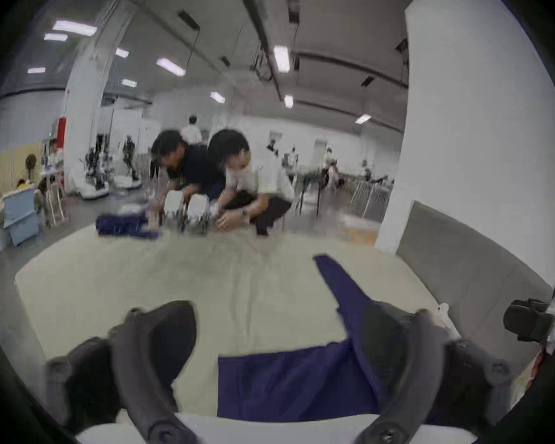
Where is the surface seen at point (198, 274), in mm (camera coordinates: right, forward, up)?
(-312, 651, -207)

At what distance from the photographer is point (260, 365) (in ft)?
1.14

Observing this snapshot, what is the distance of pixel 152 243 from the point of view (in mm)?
792

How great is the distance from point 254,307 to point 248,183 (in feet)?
2.63

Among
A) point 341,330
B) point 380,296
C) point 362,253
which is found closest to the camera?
point 341,330

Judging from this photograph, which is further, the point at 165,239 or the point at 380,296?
the point at 165,239

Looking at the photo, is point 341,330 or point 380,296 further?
point 380,296

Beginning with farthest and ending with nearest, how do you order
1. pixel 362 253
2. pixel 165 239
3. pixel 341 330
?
1. pixel 362 253
2. pixel 165 239
3. pixel 341 330

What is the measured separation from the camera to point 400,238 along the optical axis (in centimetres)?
104.5

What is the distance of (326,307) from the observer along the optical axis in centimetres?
57.9

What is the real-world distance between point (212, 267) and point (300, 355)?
0.50 meters

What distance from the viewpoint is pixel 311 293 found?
646 millimetres

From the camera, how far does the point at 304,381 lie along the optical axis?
0.31 meters

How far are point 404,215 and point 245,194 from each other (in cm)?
117.3

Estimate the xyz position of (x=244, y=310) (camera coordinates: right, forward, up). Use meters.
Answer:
(-0.106, 0.522, -0.281)

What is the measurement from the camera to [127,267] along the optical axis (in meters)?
0.57

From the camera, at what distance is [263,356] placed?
0.37 metres

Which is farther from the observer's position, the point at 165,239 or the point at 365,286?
the point at 165,239

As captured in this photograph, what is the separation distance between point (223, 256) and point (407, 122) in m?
1.69

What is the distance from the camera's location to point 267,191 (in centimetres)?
115.3

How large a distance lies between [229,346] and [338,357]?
0.29 meters

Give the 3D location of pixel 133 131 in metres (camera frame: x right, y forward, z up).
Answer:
(-4.111, 3.604, 2.599)

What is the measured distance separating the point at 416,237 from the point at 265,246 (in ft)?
2.99
